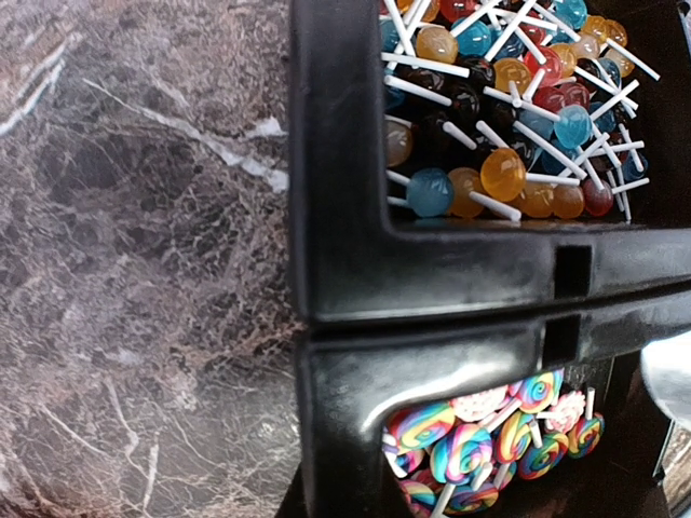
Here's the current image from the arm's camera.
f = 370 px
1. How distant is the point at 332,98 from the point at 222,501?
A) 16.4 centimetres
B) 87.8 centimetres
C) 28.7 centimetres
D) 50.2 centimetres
A
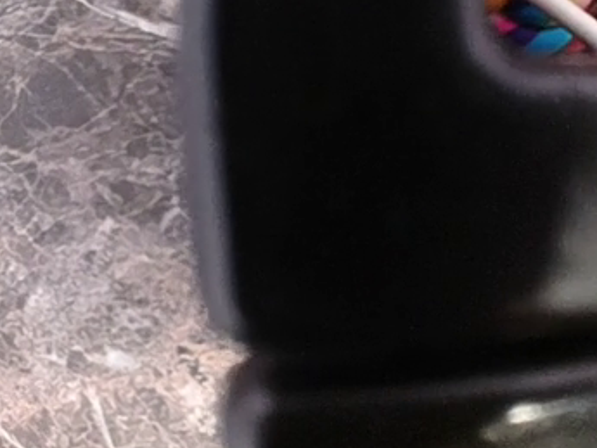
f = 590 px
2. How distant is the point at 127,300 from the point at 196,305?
2.0 centimetres
